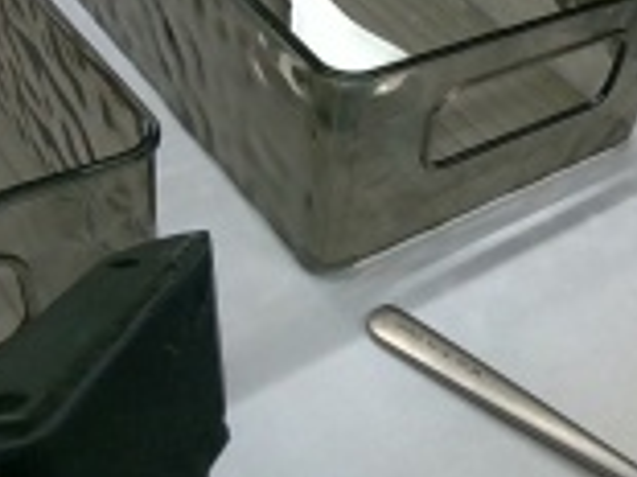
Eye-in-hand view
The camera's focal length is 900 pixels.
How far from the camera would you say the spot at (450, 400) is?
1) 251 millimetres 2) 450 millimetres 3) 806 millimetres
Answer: 1
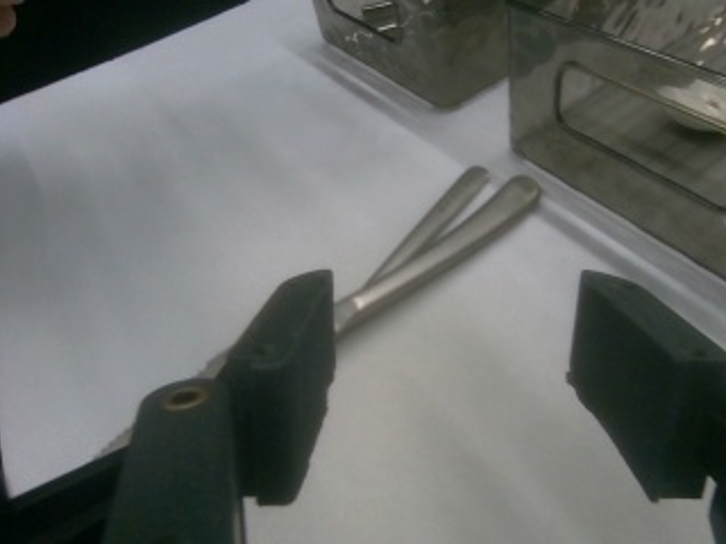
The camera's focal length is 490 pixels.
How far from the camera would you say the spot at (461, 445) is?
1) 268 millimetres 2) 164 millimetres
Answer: 2
